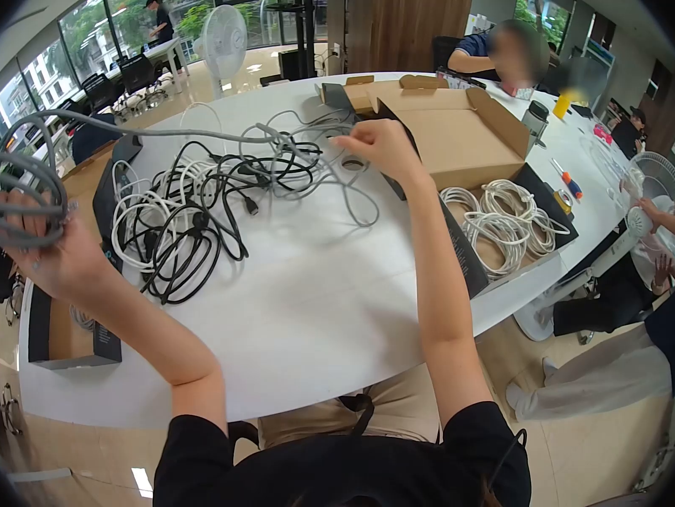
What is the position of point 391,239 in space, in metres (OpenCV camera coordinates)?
(0.098, -0.026, 0.463)

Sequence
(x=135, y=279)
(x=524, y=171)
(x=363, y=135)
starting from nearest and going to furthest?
(x=363, y=135) < (x=135, y=279) < (x=524, y=171)

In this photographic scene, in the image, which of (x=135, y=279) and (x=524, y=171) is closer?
(x=135, y=279)

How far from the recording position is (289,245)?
45.6 centimetres

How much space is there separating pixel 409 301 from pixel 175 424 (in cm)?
38.9

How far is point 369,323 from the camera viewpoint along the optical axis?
38.6cm

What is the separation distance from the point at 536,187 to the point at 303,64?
223.5 cm

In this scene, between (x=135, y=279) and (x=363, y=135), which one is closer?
(x=363, y=135)

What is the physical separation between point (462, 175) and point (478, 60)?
1.078m

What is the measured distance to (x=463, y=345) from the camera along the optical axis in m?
0.291

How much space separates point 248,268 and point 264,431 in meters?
0.379

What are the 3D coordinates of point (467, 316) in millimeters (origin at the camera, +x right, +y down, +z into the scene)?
(174, 84, 308)

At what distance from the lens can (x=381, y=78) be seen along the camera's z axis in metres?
0.824

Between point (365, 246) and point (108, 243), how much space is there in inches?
20.63

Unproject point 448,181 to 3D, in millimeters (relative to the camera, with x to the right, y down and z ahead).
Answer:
(223, -144, 474)

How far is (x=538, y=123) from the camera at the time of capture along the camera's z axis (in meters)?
0.472

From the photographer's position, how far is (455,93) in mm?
591

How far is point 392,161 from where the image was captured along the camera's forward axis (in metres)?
0.300

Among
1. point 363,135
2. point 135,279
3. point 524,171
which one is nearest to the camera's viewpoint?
point 363,135

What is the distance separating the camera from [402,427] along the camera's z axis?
45.1cm

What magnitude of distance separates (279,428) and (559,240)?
767mm

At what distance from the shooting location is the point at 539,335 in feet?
3.348
